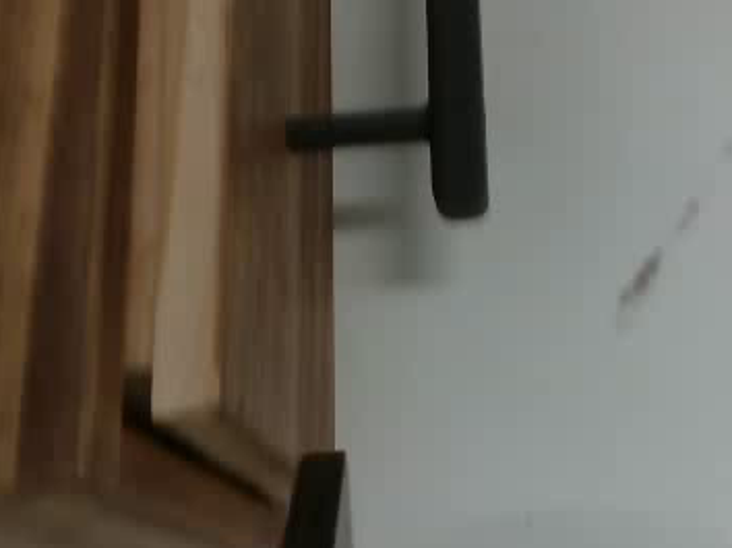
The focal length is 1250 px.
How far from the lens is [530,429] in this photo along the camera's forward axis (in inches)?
14.05

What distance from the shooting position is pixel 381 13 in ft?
1.371

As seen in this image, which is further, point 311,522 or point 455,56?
point 455,56

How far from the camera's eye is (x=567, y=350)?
363 millimetres

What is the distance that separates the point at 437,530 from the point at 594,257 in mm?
94

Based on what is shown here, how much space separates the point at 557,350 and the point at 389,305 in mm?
53

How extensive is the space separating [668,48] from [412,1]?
85 mm

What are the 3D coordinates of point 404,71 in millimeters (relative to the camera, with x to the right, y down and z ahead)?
(12, -66, 408)

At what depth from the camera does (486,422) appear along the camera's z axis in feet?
1.181

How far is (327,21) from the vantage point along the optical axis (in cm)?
41.5

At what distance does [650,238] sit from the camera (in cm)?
37.1

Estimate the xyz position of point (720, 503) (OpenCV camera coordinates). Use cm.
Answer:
(9.7, 6.3, 33.8)

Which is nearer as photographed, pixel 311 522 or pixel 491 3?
pixel 311 522

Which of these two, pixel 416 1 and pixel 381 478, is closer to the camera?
pixel 381 478

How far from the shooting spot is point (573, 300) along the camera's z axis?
0.368 m

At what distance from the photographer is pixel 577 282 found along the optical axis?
370 millimetres

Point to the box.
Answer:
[5, 166]

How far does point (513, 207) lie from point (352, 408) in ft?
0.260
